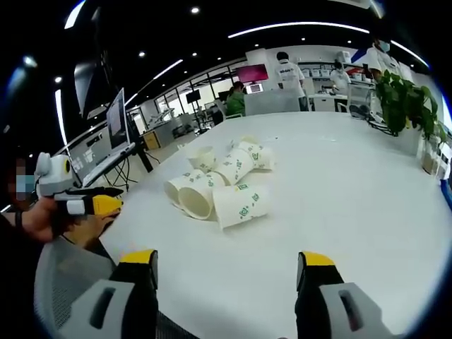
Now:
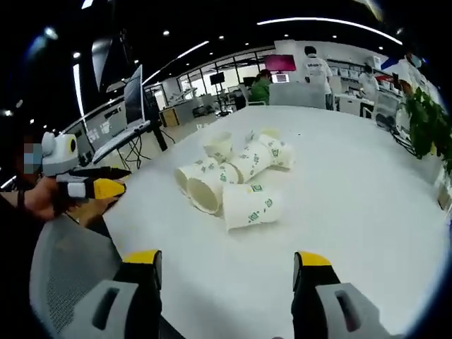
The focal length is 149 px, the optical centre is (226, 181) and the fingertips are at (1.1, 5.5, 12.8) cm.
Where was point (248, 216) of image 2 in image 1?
[239, 212]
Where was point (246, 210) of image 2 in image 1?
[236, 208]
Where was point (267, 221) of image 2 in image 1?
[257, 215]
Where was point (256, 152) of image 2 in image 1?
[238, 158]
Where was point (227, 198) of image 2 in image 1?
[217, 199]
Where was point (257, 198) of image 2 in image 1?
[244, 195]
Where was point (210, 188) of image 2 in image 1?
[200, 194]
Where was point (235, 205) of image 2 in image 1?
[225, 204]
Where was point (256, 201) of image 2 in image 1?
[243, 198]
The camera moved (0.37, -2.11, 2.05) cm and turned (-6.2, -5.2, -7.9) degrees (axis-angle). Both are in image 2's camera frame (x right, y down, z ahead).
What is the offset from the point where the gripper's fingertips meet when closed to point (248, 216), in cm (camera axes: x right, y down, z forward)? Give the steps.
Same point in image 1: (239, 212)
Lens distortion: small
Corrected for the turn = (239, 212) rotated by (6.2, 5.2, 7.9) degrees = (249, 198)
Shift in y = 198 - 216 = -18 px
Pixels from centre = 198 - 181 = 17 px
Depth = (focal length * move down - pixels from centre * move ahead) / shift = (149 * (-2.11) - 17 * 2.05) / (-18) = (-314.39 - 34.85) / (-18) = -349.24 / (-18) = 19.4 cm
Right of the camera ~ 3.0 cm
Down from the camera ~ 4.7 cm
Offset = (right, down, depth) - fingertips = (3.0, 4.7, 19.4) - (1.1, 5.5, 12.8) = (1.9, -0.8, 6.6) cm
Would closing now pinch that exact spot? no
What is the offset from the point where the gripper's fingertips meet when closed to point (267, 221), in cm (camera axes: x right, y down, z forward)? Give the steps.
Same point in image 1: (257, 215)
Lens distortion: small
Corrected for the turn = (257, 215) rotated by (6.2, 5.2, 7.9) degrees = (267, 204)
Shift in y = 204 - 221 = -17 px
Pixels from centre = 204 - 181 = 23 px
Depth = (focal length * move down - pixels from centre * move ahead) / shift = (149 * (-2.11) - 23 * 2.05) / (-17) = (-314.39 - 47.15) / (-17) = -361.54 / (-17) = 21.3 cm
Right of the camera ~ 6.1 cm
Down from the camera ~ 5.9 cm
Offset = (right, down, depth) - fingertips = (6.1, 5.9, 21.3) - (1.1, 5.5, 12.8) = (5.0, 0.4, 8.5) cm
Would closing now pinch that exact spot? no
